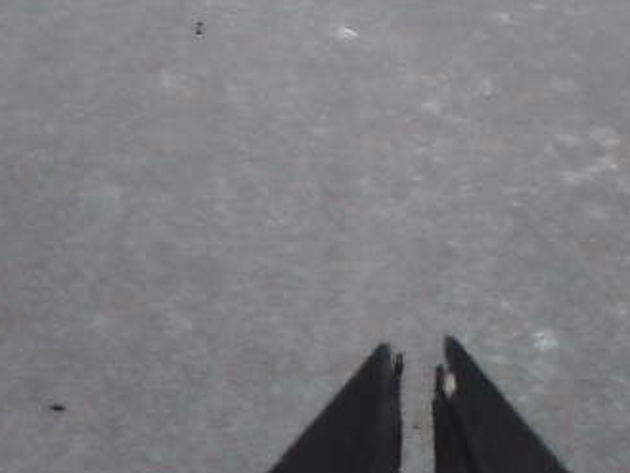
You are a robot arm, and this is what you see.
How far is pixel (x=121, y=115) from pixel (x=473, y=71), in cm? Round it. The distance is about 18 centimetres.
Distance from pixel (x=33, y=406) to pixel (x=246, y=33), in cm? Round it. About 26 centimetres, straight-line.
Is pixel (x=439, y=198) at a shallower depth than pixel (x=246, y=33)? Yes
How far away from the viewer does pixel (x=43, y=410) sit, in cm? Round it. It's 26 centimetres away.
Estimate the camera's range to pixel (x=473, y=71). [cm] Round it. 45 centimetres, roughly.
Find the distance between pixel (x=121, y=115) and the camera. [cm] Round it. Approximately 38 centimetres.
How far off is pixel (x=315, y=320) from pixel (x=439, y=198), in cm? Round it. Roughly 9 centimetres.
